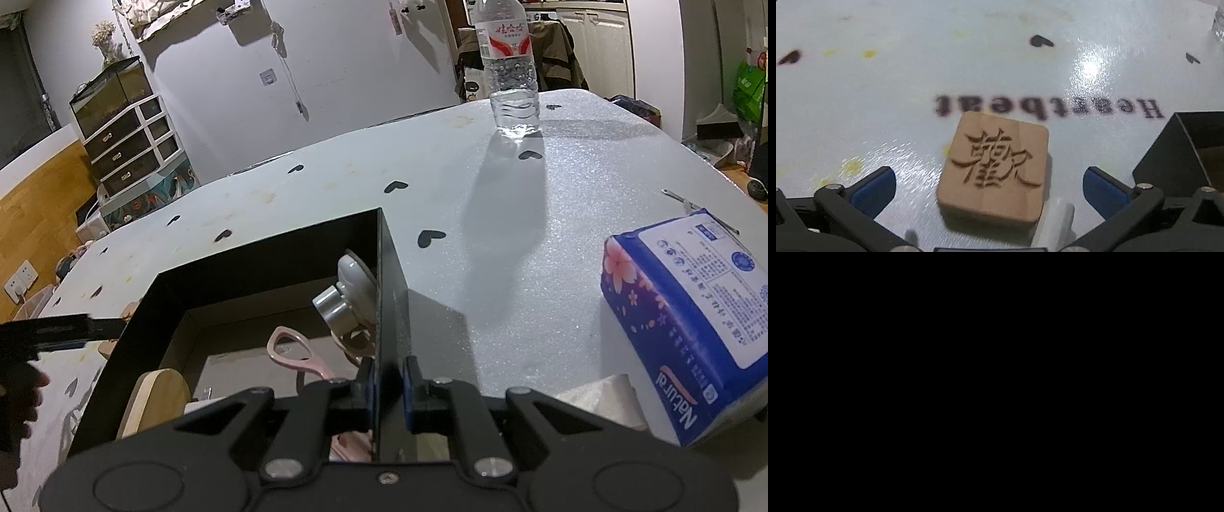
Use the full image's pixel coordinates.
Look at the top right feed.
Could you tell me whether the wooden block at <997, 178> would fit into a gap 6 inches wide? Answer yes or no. Yes
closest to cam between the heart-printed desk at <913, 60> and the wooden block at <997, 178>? wooden block
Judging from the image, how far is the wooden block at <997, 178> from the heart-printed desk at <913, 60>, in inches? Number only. 6.1
